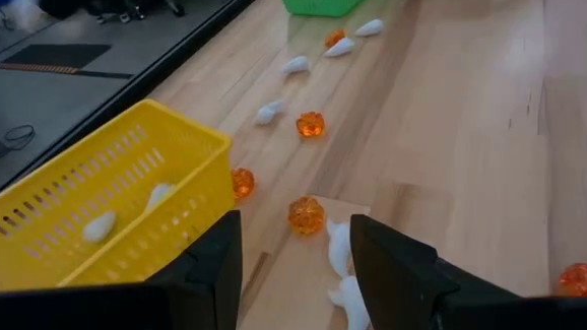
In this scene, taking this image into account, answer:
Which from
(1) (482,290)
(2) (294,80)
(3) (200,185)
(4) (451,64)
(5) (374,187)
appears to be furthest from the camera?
(2) (294,80)

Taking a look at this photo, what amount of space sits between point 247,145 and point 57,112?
2628 mm

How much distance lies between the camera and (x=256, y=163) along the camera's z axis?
264 millimetres

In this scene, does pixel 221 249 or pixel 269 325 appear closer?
pixel 221 249

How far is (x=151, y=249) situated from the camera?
183 mm

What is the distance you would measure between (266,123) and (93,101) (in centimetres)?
246.8

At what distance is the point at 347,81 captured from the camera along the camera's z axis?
1.046ft

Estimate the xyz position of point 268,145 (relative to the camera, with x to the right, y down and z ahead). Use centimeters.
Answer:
(-2.1, -1.6, 27.6)

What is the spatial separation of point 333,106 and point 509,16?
21.2 centimetres

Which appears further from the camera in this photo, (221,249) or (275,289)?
(275,289)

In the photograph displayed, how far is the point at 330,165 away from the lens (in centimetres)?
24.6

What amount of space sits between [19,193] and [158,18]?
12.018 feet

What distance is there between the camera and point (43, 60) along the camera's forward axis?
316.7cm

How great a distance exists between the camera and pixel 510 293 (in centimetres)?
6.3

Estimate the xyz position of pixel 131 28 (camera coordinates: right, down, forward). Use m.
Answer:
(-1.640, -1.376, 3.297)

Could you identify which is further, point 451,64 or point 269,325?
point 451,64

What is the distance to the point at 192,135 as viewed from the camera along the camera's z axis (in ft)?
0.731

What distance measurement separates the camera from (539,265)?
6.51 inches

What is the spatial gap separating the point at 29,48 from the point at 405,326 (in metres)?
4.748

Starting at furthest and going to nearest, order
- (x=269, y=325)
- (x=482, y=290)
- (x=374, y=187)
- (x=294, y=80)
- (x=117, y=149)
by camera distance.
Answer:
1. (x=294, y=80)
2. (x=117, y=149)
3. (x=374, y=187)
4. (x=269, y=325)
5. (x=482, y=290)

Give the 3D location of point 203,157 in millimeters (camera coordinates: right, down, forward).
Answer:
(-63, -5, 228)

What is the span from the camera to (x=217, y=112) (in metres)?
0.329

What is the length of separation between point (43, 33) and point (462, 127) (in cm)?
509.1
